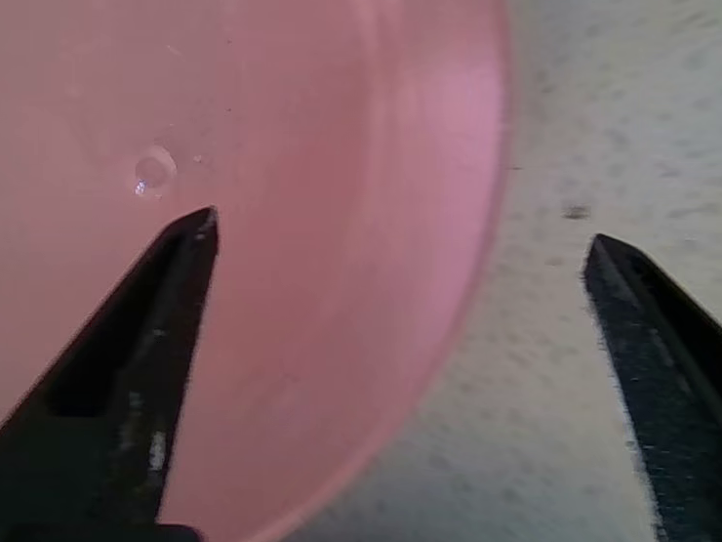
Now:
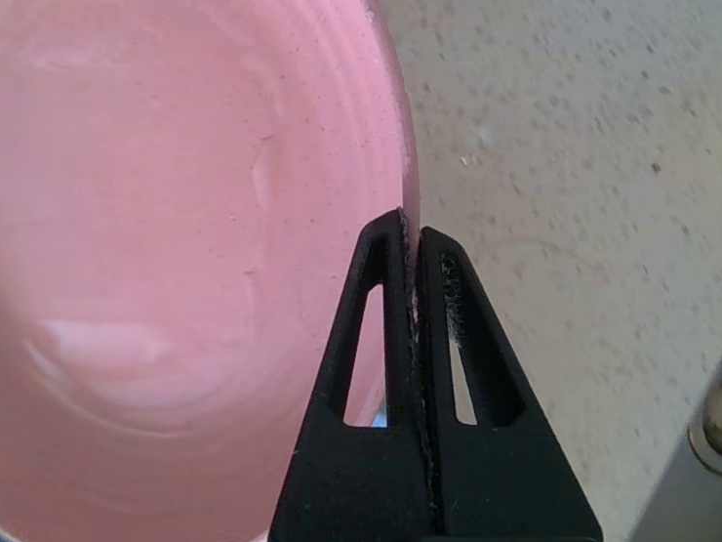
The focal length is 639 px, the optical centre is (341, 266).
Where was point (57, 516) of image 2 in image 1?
out of view
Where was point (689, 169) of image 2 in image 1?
out of view
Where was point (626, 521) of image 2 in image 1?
out of view
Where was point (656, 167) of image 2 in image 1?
out of view
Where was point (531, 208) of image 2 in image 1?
out of view
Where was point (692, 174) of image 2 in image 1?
out of view
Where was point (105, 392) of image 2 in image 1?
out of view
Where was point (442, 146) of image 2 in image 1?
out of view
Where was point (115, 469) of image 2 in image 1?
out of view
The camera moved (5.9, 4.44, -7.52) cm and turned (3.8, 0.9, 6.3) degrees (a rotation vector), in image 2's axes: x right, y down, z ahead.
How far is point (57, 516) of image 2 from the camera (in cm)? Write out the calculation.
Same point in image 1: out of view, so can't triangulate
Depth by eye: about 16.9 cm
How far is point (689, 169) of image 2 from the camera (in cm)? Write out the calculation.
Same point in image 1: out of view, so can't triangulate
Depth by eye: about 25.4 cm
